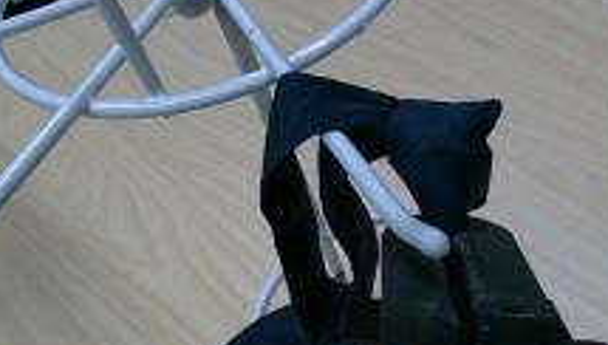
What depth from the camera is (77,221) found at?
1.298 feet

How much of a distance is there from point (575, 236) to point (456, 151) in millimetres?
229

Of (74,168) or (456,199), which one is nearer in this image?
(456,199)

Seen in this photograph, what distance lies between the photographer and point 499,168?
1.098 feet

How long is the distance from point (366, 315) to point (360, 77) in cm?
33.0

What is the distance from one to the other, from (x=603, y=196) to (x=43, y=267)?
321mm

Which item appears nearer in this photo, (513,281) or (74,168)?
(513,281)

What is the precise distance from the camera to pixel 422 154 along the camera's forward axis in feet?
0.339

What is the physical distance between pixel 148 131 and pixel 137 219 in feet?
0.235

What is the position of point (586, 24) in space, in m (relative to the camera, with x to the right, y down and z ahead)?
(0.182, -0.096, 0.384)

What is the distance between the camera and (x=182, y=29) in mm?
488

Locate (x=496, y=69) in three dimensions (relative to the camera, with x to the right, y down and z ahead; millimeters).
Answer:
(121, -65, 380)

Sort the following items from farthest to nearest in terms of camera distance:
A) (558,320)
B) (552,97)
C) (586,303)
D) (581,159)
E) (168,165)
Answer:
(168,165)
(552,97)
(581,159)
(586,303)
(558,320)

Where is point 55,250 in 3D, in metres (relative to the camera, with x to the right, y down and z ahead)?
(-0.147, 0.048, 0.387)

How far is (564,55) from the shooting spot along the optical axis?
373 millimetres

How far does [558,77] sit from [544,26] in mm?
47

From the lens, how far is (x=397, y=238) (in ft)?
0.329

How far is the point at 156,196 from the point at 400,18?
7.97 inches

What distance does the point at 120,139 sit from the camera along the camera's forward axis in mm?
433

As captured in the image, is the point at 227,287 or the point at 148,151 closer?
the point at 227,287

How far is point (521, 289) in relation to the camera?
3.10 inches

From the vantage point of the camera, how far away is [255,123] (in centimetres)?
40.6

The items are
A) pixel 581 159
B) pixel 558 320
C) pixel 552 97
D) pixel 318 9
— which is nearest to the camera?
pixel 558 320
